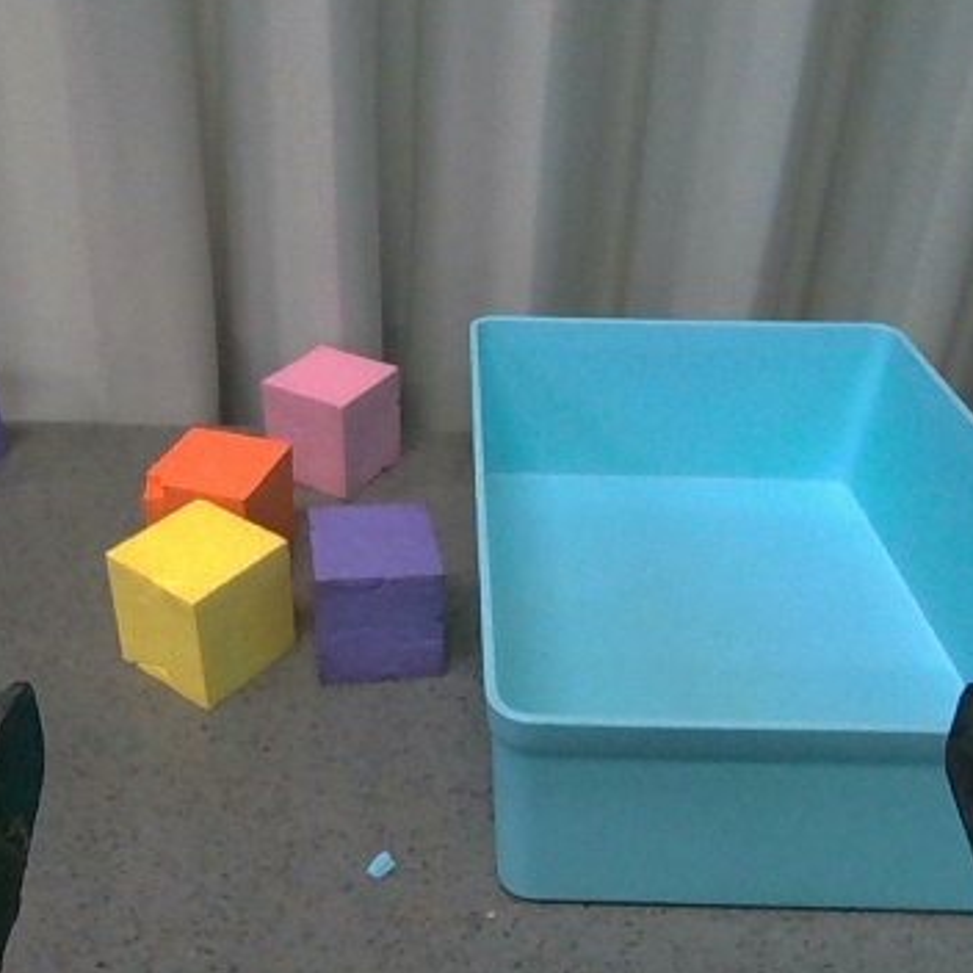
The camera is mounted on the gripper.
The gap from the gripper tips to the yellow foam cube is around 15.2in.
